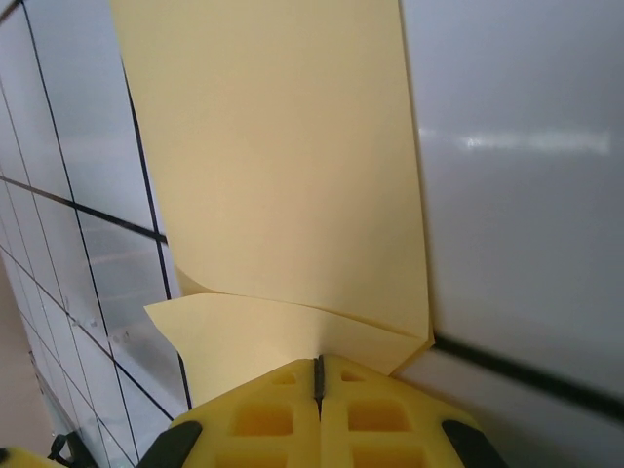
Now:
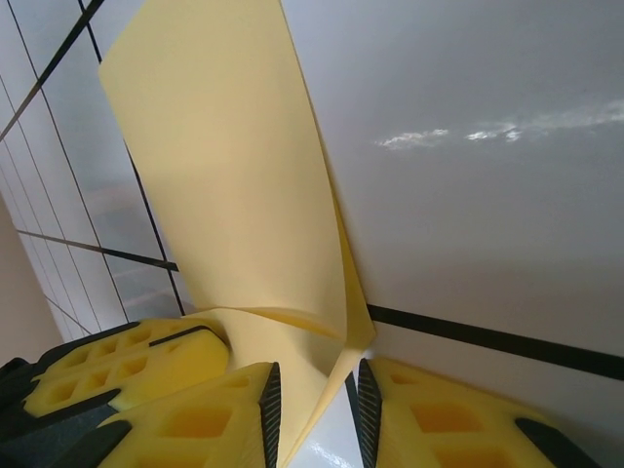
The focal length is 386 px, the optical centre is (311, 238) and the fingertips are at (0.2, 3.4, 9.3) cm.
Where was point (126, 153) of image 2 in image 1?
[126, 94]
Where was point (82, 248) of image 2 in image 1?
[50, 199]
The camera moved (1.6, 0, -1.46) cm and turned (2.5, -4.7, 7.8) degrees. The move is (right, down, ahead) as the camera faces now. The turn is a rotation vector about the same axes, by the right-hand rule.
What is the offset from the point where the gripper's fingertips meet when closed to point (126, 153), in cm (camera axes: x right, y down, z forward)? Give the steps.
Match in image 1: (126, 94)
Lens distortion: small
Corrected for the turn = (126, 94) rotated by (-2.5, 4.7, -7.8) degrees = (150, 141)
Shift in x = 150 - 126 = 24 px
Pixels from centre = 150 - 311 = -161 px
Depth = (focal length · move right - pixels from centre · move ahead) / shift = (386 · 1.6 - (-161) · (-1.46)) / 24 = (617.6 - 235.06) / 24 = 382.54 / 24 = 15.9 cm
Right of the camera = (x - centre x) · depth / focal length = (126 - 311) · 15.9 / 386 = -7.6 cm
Down from the camera = (y - centre y) · depth / focal length = (153 - 238) · 15.9 / 386 = -3.5 cm
From the fingertips = (right, down, depth) - fingertips = (-7.6, -3.5, 15.9) - (0.2, 3.4, 9.3) = (-7.8, -6.9, 6.6) cm
Between the fingers? no
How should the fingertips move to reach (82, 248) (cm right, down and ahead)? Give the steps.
Match in image 1: (50, 199)
Lens distortion: small
Corrected for the turn = (50, 199) rotated by (-2.5, 4.7, -7.8) degrees = (93, 249)
Shift in x = 93 - 82 = 11 px
Pixels from centre = 93 - 311 = -218 px
Depth = (focal length · move right - pixels from centre · move ahead) / shift = (386 · 1.6 - (-218) · (-1.46)) / 11 = (617.6 - 318.28) / 11 = 299.32 / 11 = 27.2 cm
Right of the camera ≈ -16.3 cm
Down from the camera ≈ 0.7 cm
From the fingertips = (right, down, depth) - fingertips = (-16.3, 0.7, 27.2) - (0.2, 3.4, 9.3) = (-16.5, -2.7, 17.9) cm
Between the fingers? no
